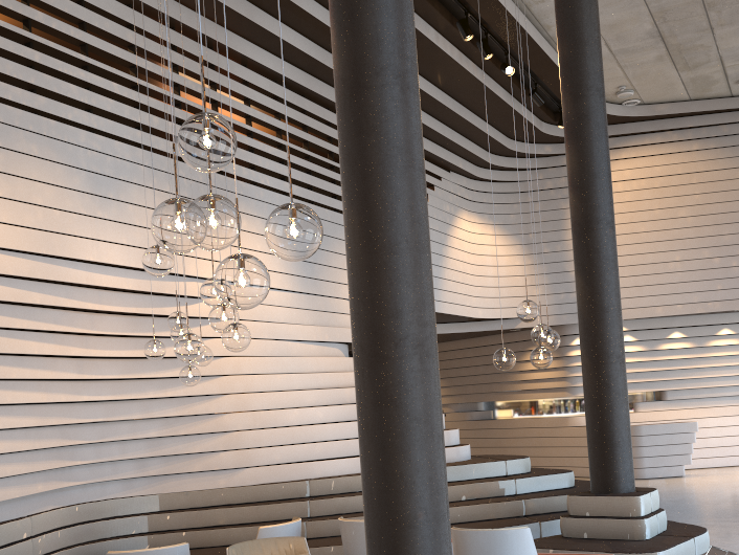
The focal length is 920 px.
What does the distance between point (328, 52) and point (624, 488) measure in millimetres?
5847

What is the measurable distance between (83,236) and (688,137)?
447 inches

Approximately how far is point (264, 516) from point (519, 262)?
8609mm

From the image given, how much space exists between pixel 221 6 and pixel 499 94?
17.7 ft

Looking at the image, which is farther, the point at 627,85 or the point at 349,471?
the point at 627,85

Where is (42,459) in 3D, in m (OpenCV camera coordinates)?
(-2.64, 1.46, 7.35)

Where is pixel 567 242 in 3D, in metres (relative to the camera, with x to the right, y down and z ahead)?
(3.39, -0.59, 15.90)

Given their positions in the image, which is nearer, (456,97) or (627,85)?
(456,97)

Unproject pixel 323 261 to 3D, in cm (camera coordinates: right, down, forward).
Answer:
(-53, -18, 1077)

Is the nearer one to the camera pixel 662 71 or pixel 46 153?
pixel 46 153

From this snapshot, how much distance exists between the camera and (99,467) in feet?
26.8

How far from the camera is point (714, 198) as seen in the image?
15.4 meters

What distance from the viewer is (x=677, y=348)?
1601cm

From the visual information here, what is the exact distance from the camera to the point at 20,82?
6.98 m

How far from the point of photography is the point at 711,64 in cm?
1369

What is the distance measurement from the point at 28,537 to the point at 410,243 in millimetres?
4963

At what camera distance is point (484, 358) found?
17.8 metres

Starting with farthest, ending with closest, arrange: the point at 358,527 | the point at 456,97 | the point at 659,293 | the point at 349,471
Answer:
the point at 659,293
the point at 456,97
the point at 349,471
the point at 358,527

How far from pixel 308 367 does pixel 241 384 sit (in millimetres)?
1129

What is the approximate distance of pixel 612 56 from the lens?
1308cm

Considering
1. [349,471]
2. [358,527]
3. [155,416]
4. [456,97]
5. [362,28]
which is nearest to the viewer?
[362,28]

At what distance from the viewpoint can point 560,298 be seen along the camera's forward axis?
15817mm

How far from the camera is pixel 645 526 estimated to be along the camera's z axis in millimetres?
7328
